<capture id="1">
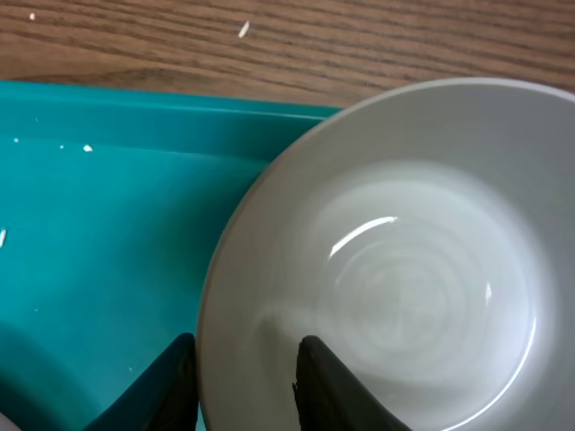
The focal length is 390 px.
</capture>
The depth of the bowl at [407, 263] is twelve centimetres.
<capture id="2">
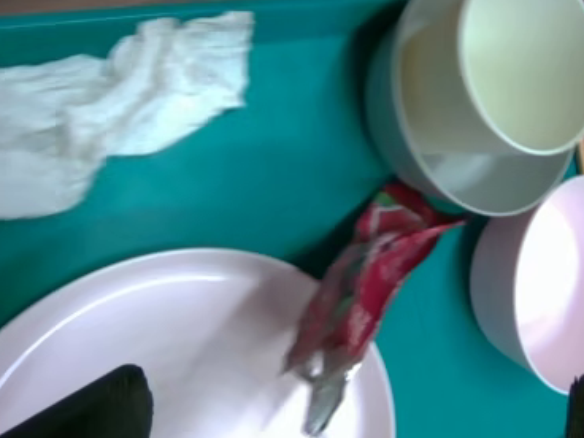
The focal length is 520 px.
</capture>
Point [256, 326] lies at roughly twenty-three centimetres from the camera.
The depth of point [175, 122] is twenty-one centimetres.
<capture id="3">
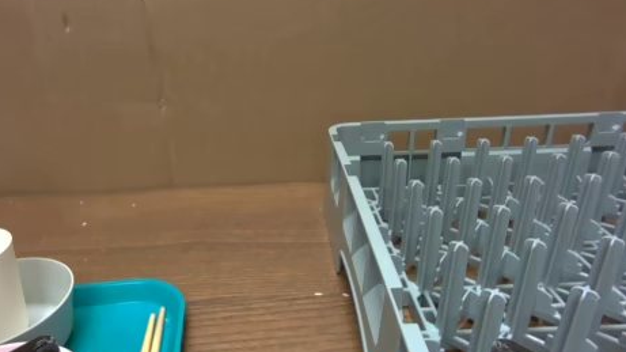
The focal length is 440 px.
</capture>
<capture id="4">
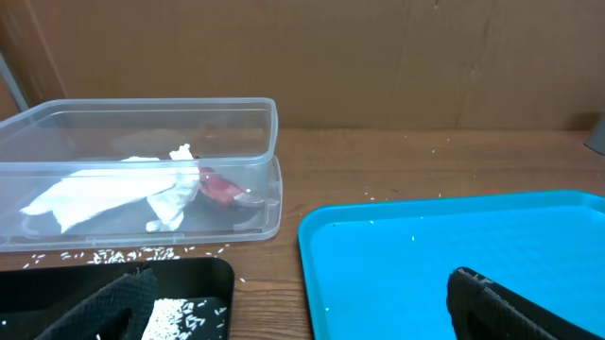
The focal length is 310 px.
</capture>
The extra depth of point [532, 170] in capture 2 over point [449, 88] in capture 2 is seven centimetres.
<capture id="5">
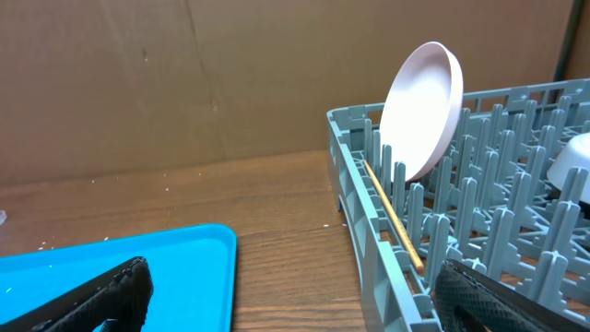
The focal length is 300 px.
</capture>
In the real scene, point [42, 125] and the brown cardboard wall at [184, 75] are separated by thirty-two centimetres, point to point.
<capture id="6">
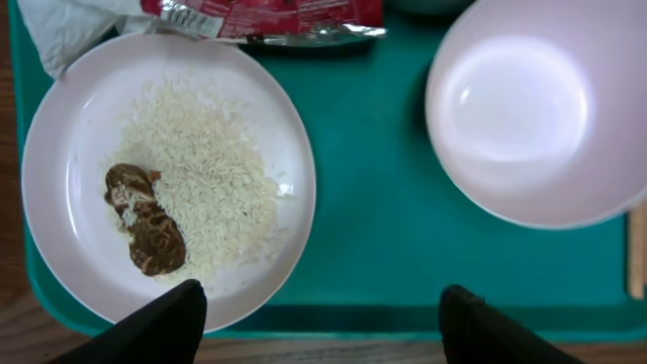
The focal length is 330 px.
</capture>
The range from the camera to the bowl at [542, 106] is nineteen centimetres.
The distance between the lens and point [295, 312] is twenty-one centimetres.
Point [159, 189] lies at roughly twenty centimetres from the camera.
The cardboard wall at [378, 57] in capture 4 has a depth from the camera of fifty-five centimetres.
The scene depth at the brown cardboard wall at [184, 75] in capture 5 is fifty-six centimetres.
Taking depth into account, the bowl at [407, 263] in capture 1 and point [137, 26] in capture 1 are twelve centimetres apart.
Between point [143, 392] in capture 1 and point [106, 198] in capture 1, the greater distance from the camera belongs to point [106, 198] in capture 1.
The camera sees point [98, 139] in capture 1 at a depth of thirteen centimetres.
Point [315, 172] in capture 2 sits twenty-five centimetres from the camera.
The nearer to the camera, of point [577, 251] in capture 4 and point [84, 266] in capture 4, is point [84, 266] in capture 4.
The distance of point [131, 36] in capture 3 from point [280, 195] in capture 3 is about twenty-eight centimetres.
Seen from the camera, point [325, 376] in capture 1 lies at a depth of seven centimetres.
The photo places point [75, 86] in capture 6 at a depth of twenty centimetres.
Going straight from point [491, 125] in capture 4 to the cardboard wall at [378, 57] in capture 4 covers twenty-eight centimetres.
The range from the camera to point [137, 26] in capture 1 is thirteen centimetres.
